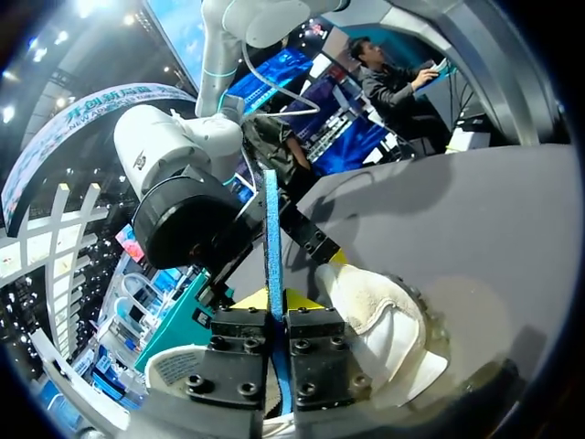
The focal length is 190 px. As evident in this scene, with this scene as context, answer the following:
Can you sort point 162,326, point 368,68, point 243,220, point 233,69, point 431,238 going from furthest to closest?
1. point 368,68
2. point 162,326
3. point 233,69
4. point 431,238
5. point 243,220

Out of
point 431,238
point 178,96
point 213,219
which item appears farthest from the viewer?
point 178,96

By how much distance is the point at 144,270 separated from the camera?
15.716 ft

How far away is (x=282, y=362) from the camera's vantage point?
80 mm

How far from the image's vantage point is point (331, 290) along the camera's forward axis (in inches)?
3.60

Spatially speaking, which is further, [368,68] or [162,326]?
[368,68]

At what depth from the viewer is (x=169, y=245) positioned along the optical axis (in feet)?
0.349

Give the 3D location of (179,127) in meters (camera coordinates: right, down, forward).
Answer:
(-0.146, -0.125, 0.216)

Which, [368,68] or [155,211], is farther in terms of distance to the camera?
[368,68]

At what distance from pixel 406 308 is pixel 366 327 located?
0.029 meters

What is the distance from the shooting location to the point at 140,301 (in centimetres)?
383.3

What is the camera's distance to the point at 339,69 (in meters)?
3.419

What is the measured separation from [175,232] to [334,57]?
17.143 ft

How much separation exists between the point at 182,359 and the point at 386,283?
0.131m

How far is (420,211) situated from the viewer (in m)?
0.223

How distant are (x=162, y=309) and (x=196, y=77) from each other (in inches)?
241.96

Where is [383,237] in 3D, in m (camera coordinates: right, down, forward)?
(0.144, 0.027, 0.259)

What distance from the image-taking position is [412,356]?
0.072 meters

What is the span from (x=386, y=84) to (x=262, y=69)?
178.5 cm

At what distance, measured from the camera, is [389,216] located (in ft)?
0.917

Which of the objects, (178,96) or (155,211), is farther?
(178,96)

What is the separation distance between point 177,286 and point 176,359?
6.028m

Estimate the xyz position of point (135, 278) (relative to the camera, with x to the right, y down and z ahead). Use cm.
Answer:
(-424.4, 168.8, 406.3)
